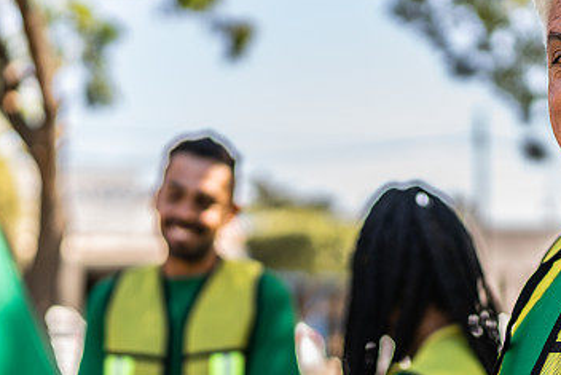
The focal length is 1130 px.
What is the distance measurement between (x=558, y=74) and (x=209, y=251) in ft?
7.03

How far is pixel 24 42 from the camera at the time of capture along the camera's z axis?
10.0 metres

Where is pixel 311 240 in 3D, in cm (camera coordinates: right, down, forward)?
(107, 181, 3878)

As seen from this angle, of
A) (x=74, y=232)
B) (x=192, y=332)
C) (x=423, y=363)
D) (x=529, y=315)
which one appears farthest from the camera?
(x=74, y=232)

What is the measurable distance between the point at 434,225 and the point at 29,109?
23.0ft

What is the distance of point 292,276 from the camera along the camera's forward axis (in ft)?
124

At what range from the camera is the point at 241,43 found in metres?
12.4

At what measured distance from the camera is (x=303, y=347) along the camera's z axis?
355 inches

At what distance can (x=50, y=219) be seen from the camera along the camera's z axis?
29.5 ft

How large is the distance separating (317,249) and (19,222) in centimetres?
1153

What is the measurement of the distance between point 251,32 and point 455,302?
31.9 ft

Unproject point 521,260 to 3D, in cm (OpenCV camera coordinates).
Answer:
(931, 282, 4319)

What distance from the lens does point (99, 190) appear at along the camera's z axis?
4084 cm

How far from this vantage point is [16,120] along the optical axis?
8626mm

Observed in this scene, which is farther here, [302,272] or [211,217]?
[302,272]

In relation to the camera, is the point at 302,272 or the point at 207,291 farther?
the point at 302,272

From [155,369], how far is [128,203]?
37.0 metres

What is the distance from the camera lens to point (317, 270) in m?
39.0

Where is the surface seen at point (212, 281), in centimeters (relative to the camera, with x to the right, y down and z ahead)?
(-23, 32, 386)

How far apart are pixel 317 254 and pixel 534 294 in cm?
3697

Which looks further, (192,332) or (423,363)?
(192,332)

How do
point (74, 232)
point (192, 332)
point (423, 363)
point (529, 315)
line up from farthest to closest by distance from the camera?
1. point (74, 232)
2. point (192, 332)
3. point (423, 363)
4. point (529, 315)

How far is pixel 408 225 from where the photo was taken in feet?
9.68
